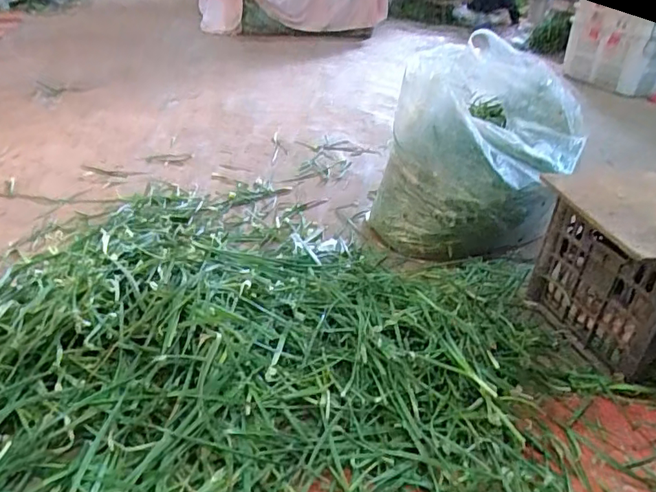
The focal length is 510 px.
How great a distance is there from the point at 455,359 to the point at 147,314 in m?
0.562

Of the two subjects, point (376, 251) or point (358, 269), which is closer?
point (358, 269)

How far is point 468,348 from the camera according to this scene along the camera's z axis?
2.961ft

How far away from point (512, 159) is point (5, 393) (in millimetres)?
1121

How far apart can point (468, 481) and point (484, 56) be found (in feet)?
4.138

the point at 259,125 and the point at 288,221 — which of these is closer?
the point at 288,221

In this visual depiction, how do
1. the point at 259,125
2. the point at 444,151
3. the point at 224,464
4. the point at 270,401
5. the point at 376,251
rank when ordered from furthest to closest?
the point at 259,125, the point at 376,251, the point at 444,151, the point at 270,401, the point at 224,464

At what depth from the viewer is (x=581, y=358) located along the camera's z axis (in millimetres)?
1034

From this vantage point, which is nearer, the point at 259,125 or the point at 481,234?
the point at 481,234

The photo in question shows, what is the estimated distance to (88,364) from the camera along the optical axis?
0.871 m

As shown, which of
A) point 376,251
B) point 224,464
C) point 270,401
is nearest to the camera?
point 224,464

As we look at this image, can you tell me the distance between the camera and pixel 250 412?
811mm

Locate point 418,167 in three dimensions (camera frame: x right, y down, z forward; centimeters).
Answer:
(22.6, -19.5, 126.4)

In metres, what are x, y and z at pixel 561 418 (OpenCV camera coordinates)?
(0.404, 0.298, 0.881)

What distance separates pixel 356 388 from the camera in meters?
0.858

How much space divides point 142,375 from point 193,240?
0.451 metres

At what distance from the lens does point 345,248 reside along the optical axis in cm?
132.6

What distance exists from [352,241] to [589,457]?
0.742 meters

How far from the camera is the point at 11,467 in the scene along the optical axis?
728 millimetres

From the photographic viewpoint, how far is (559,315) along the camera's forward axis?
112.4cm

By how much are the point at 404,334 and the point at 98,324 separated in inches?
21.96

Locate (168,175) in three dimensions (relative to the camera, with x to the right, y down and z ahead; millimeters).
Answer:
(-528, -235, 1687)

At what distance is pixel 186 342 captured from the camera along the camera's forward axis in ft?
2.946
